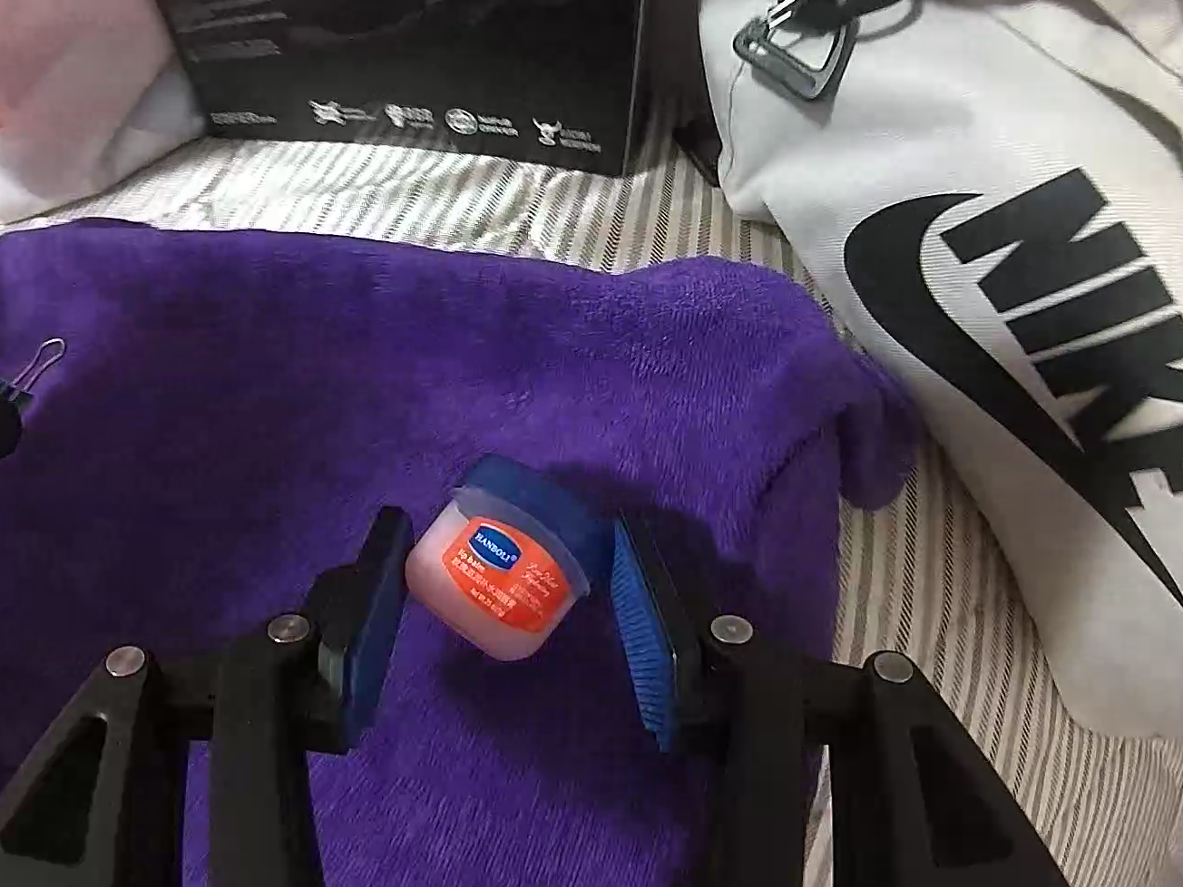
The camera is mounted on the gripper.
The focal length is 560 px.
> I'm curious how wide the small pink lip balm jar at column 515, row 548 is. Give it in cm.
Roughly 3.3cm.
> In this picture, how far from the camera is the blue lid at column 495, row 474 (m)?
Roughly 0.112m.
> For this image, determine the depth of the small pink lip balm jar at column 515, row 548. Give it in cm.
Depth: 10.4cm.
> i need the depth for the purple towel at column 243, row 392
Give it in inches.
Estimated at 6.1in.
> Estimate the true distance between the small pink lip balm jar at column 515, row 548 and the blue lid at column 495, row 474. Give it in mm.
Straight line: 16mm.
